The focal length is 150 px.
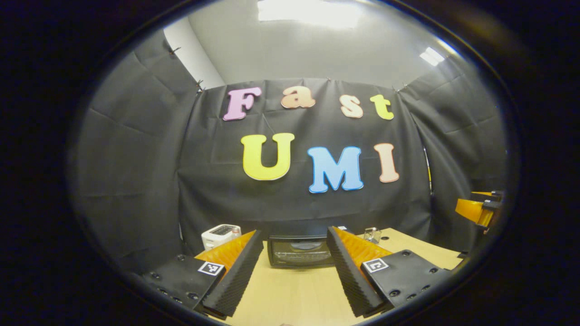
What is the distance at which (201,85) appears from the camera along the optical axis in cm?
114.1

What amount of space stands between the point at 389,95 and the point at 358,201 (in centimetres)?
126.3

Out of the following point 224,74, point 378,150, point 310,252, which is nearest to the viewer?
point 310,252

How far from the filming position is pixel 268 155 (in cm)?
92.0

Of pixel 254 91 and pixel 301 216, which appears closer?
pixel 301 216

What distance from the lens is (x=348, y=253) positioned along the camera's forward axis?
0.272 ft

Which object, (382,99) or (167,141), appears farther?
(382,99)

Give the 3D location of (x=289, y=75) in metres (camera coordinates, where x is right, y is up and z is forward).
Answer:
(-0.017, 1.952, 2.275)

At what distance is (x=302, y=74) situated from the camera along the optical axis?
7.262ft

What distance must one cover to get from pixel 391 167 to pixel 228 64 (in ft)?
9.891

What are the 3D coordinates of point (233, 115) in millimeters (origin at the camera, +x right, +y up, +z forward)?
(-442, 444, 1008)

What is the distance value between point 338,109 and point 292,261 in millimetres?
1135

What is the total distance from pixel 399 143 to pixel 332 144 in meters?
0.627

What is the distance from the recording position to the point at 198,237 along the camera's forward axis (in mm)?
789

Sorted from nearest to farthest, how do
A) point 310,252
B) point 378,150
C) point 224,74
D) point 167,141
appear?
point 310,252 < point 167,141 < point 378,150 < point 224,74

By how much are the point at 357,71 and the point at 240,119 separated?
8.022ft

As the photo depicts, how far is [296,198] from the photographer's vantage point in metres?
0.864

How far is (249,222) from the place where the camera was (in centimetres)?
83.0

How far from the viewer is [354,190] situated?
0.860 meters

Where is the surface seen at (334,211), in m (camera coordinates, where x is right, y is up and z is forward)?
(0.278, -0.323, 0.837)

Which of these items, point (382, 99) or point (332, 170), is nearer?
point (332, 170)

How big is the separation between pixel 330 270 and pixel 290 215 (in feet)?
1.515

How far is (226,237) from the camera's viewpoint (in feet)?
1.731
